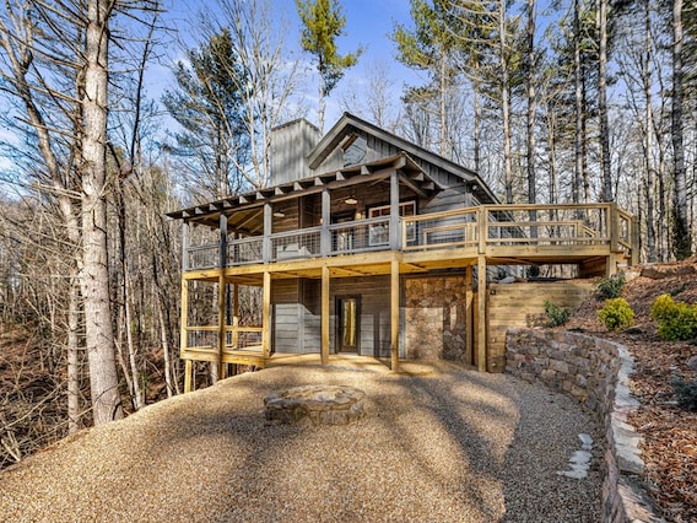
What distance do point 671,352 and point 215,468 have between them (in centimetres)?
559

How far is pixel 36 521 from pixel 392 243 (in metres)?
6.92

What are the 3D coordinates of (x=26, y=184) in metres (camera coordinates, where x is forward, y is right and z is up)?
(5.45, -4.84, 1.16)

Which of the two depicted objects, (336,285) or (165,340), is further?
(165,340)

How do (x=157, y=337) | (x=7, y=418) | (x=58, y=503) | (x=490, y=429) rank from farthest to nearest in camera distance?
1. (x=157, y=337)
2. (x=7, y=418)
3. (x=490, y=429)
4. (x=58, y=503)

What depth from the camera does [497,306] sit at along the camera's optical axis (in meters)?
8.18

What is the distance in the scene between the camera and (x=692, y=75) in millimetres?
15568

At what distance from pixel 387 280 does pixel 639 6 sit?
1801cm

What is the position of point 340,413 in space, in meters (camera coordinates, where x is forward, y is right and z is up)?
(4.93, -0.10, -2.11)

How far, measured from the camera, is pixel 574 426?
4639 mm

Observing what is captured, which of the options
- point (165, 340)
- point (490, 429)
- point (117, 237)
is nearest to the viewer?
point (490, 429)

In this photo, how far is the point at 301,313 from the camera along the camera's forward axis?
1142 cm

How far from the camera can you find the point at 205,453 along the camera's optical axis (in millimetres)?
4218

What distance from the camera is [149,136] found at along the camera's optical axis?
566 inches

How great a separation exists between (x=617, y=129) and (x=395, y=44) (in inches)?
658

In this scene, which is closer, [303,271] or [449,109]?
[303,271]

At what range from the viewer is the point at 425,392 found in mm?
6386

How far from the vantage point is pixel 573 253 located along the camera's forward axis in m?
7.88

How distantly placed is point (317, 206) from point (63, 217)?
6.59 meters

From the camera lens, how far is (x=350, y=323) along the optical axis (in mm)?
11150

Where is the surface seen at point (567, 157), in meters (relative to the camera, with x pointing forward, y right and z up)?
(23.40, 14.67, 6.94)

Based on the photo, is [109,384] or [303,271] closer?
[109,384]

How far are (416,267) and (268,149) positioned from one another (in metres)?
11.1
